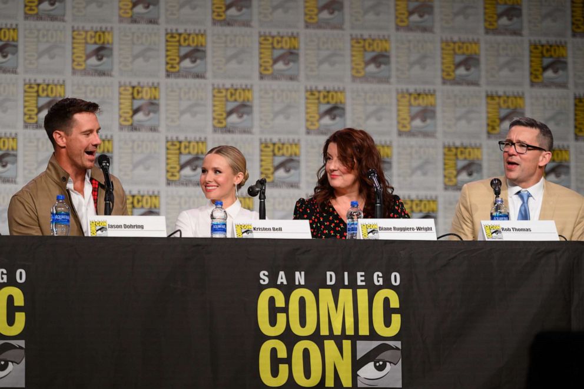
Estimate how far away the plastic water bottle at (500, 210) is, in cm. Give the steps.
Endpoints: (499, 197), (499, 220)
Physical size ≈ 11.1 cm
Apparent size = 220 − 197 = 23 px
Focal length ≈ 1490 px
Distance from the camera = focal length × physical size ÷ apparent size = 1490 × 11.1 ÷ 23 = 719.1 cm
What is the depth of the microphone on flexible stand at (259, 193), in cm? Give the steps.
Endpoints: (261, 178), (261, 219)
Physical size ≈ 17.8 cm
Apparent size = 219 − 178 = 41 px
Distance from the camera = focal length × physical size ÷ apparent size = 1490 × 17.8 ÷ 41 = 646.9 cm
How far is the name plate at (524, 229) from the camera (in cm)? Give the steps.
Endpoints: (479, 231), (557, 231)
Physical size ≈ 29.7 cm
Apparent size = 557 − 479 = 78 px
Distance from the camera = focal length × physical size ÷ apparent size = 1490 × 29.7 ÷ 78 = 567.3 cm
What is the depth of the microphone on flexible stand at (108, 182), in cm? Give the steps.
Endpoints: (102, 154), (111, 214)
Physical size ≈ 25.0 cm
Apparent size = √((111 − 102)² + (214 − 154)²) = 61 px
Distance from the camera = focal length × physical size ÷ apparent size = 1490 × 25.0 ÷ 61 = 610.7 cm
